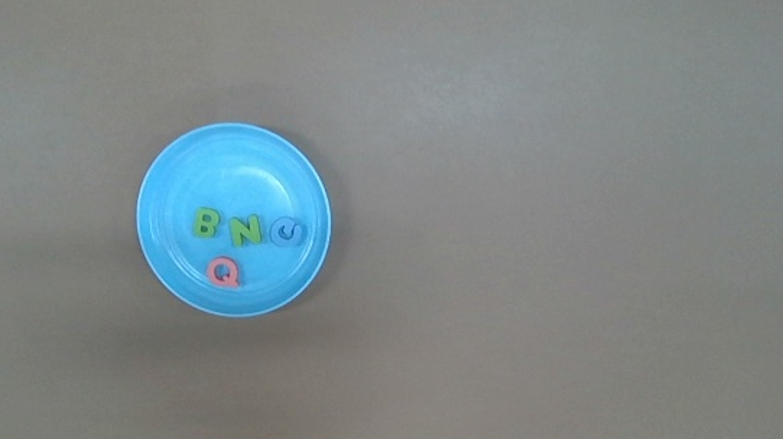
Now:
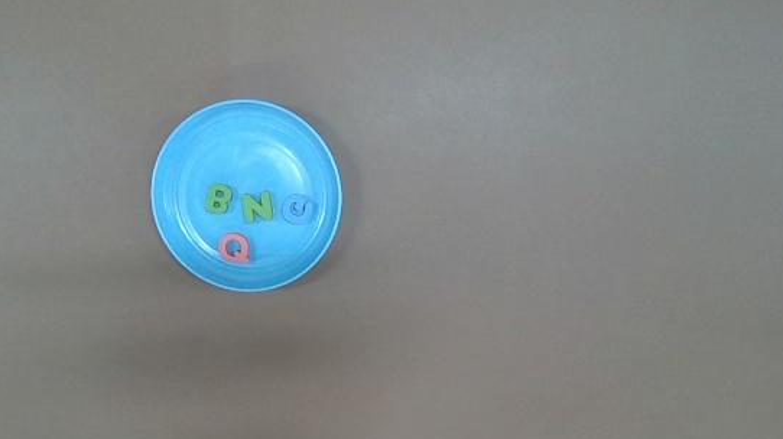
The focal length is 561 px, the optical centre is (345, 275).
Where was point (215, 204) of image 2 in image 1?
[203, 228]
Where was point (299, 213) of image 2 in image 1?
[288, 236]
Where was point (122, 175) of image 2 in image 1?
[106, 200]
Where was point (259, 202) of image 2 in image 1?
[247, 226]
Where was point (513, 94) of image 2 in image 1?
[504, 112]
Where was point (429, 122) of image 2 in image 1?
[419, 141]
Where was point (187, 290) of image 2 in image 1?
[176, 315]
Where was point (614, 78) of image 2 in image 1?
[607, 95]
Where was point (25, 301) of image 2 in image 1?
[13, 327]
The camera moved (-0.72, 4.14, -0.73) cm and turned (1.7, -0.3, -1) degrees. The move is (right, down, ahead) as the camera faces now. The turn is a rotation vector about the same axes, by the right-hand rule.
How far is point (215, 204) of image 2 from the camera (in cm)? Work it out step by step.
Match in image 1: (203, 228)
Lens distortion: small
Corrected for the turn = (203, 228) rotated by (-1.7, 0.3, 1) degrees = (207, 242)
Parallax in y = 242 - 204 = 38 px
Pixels from centre = 242 - 275 = -33 px
Depth = (focal length * move down - pixels from centre * move ahead) / parallax = (561 * 4.14 - (-33) * (-0.73)) / 38 = (2322.54 - 24.09) / 38 = 2298.45 / 38 = 60.5 cm
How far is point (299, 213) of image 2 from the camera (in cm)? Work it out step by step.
Match in image 1: (288, 236)
Lens distortion: small
Corrected for the turn = (288, 236) rotated by (-1.7, 0.3, 1) degrees = (292, 252)
Parallax in y = 252 - 213 = 39 px
Pixels from centre = 252 - 275 = -23 px
Depth = (focal length * move down - pixels from centre * move ahead) / parallax = (561 * 4.14 - (-23) * (-0.73)) / 39 = (2322.54 - 16.79) / 39 = 2305.75 / 39 = 59.1 cm
